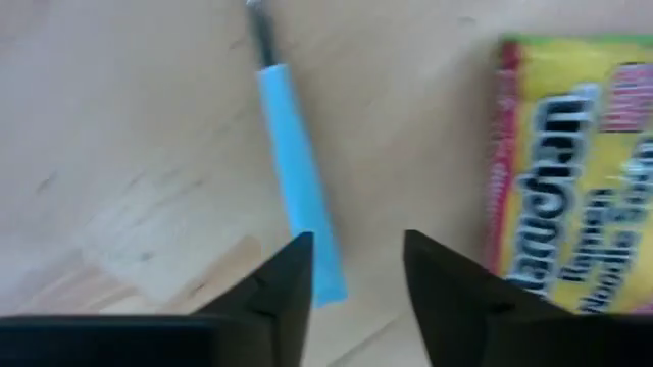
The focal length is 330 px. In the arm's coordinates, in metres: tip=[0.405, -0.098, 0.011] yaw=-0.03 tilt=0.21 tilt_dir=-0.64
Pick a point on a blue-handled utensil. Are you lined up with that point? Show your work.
Blue-handled utensil: at (296, 199)
Where the gripper would land: (344, 207)
Error right in the image ≈ -0.019 m
Error up in the image ≈ 0.013 m
Image right, in the arm's axes = (cos(yaw), sin(yaw)) = (cos(-0.03), sin(-0.03)) = (1.000, -0.030)
Image up, in the arm's axes = (-sin(yaw), cos(yaw)) = (0.030, 1.000)
Move = error right * image right + error up * image up = -0.019 * (1.000, -0.030) + 0.013 * (0.030, 1.000) = (-0.019, 0.014) m
Target = tip + move = (0.405, -0.098) + (-0.019, 0.014) = (0.386, -0.084) m
Length of the move = sqrt((-0.019)^2 + 0.014^2) = 0.024 m
Lined up (within 0.02 m)? 0.024 >= 0.02, so no
